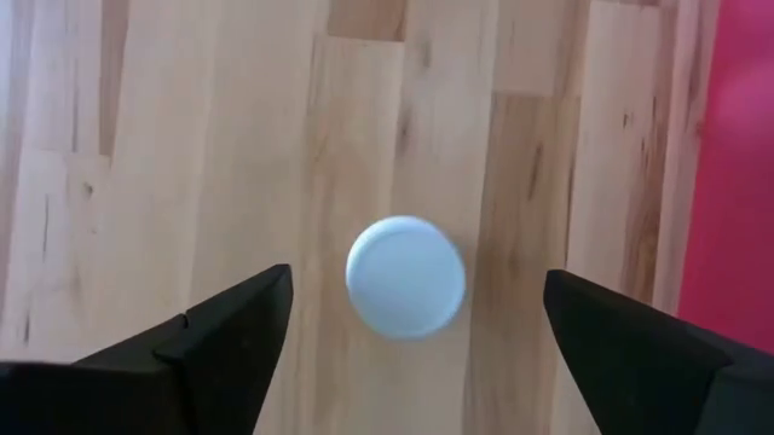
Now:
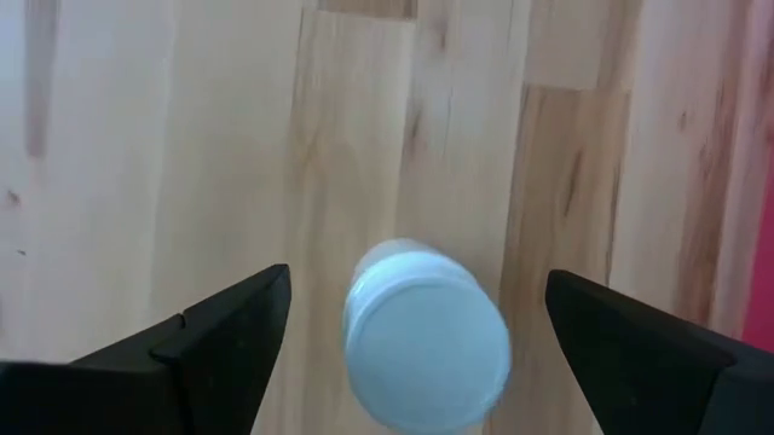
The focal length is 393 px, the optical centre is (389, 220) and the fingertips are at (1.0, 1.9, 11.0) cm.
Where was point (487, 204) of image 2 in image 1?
[465, 192]
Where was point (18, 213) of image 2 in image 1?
[92, 201]
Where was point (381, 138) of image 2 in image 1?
[378, 136]
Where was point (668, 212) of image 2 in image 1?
[615, 196]
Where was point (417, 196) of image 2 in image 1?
[408, 184]
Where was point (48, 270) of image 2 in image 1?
[113, 247]
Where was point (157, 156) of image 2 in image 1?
[200, 155]
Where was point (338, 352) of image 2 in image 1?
[345, 311]
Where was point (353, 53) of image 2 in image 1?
[355, 69]
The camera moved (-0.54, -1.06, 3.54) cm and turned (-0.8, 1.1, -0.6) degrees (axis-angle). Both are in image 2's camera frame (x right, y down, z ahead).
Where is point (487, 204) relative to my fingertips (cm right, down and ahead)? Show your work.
Match in image 1: (465, 192)
Lens distortion: small
Without the rotation = (465, 192) rotated by (0.8, -1.1, 0.6) degrees = (458, 187)
Parallax in x = 458 - 487 = -29 px
Pixels from centre = 458 - 389 = 69 px
Depth = (focal length × move right - pixels from centre × move ahead) / parallax = (393 × (-0.54) - 69 × 3.54) / (-29) = (-212.22 - 244.26) / (-29) = -456.48 / (-29) = 15.7 cm
Right of the camera = (x - centre x) × depth / focal length = (487 - 389) × 15.7 / 393 = 3.9 cm
Down from the camera = (y - centre y) × depth / focal length = (204 - 220) × 15.7 / 393 = -0.6 cm
From the fingertips = (right, down, depth) - fingertips = (3.9, -0.6, 15.7) - (1.0, 1.9, 11.0) = (2.9, -2.5, 4.7) cm
Between the fingers? no
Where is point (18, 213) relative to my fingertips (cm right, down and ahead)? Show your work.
Match in image 1: (92, 201)
Lens distortion: small
Without the rotation = (92, 201) rotated by (0.8, -1.1, 0.6) degrees = (80, 192)
Parallax in x = 80 - 18 = 62 px
Pixels from centre = 80 - 389 = -309 px
Depth = (focal length × move right - pixels from centre × move ahead) / parallax = (393 × (-0.54) - (-309) × 3.54) / 62 = (-212.22 - (-1093.86)) / 62 = 881.64 / 62 = 14.2 cm
Right of the camera ≈ -13.6 cm
Down from the camera ≈ -0.3 cm
From the fingertips = (right, down, depth) - fingertips = (-13.6, -0.3, 14.2) - (1.0, 1.9, 11.0) = (-14.6, -2.2, 3.2) cm
Between the fingers? no
